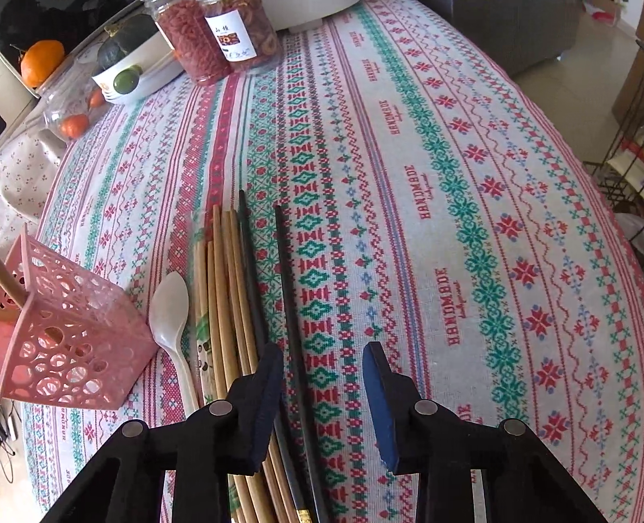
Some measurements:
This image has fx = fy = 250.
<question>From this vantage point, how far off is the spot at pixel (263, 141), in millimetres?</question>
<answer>Estimated at 214 millimetres.</answer>
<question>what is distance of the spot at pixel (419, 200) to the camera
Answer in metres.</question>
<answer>I'd estimate 0.167 metres.</answer>
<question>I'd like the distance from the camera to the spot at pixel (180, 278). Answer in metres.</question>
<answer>It's about 0.180 metres away.</answer>
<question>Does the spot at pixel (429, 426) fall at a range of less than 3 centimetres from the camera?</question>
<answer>no</answer>
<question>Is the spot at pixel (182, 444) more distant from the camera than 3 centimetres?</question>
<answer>yes</answer>
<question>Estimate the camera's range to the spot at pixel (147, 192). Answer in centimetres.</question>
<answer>The camera is 22.7 centimetres from the spot at pixel (147, 192).</answer>
